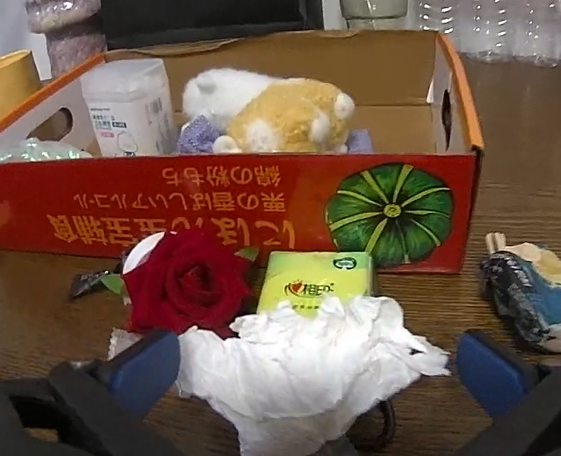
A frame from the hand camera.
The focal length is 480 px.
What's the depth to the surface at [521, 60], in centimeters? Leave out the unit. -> 50.8
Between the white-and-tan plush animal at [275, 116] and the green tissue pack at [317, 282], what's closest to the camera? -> green tissue pack
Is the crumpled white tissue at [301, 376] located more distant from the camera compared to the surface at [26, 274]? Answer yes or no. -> no
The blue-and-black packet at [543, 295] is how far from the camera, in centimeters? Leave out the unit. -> 18.5
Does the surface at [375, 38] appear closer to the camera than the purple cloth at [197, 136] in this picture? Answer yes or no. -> no
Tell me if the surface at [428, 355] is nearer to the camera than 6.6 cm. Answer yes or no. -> no
